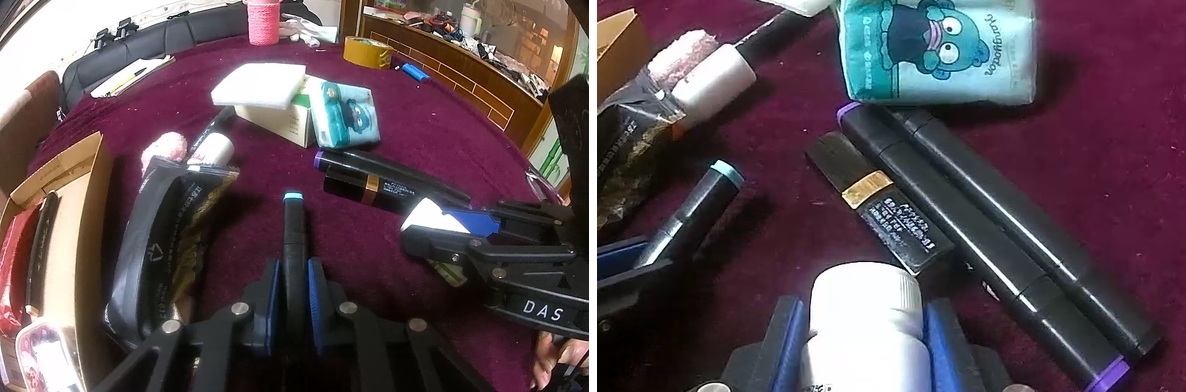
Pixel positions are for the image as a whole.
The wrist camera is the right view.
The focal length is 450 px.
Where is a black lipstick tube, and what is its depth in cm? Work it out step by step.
Location: (881, 210)
Edge pixels: (864, 223), (899, 189)
Span in the image = sqrt((899 - 864)^2 + (223 - 189)^2) = 49 px
True span ≈ 1.6 cm
Distance = focal length * true span / span in the image = 450 * 1.6 / 49 = 14.7 cm
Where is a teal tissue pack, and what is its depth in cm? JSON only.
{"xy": [938, 39], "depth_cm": 16.4}
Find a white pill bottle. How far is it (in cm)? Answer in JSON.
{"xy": [863, 375], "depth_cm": 9.3}
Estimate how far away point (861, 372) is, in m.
0.093
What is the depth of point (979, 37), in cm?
16.3
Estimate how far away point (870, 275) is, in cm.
11.1
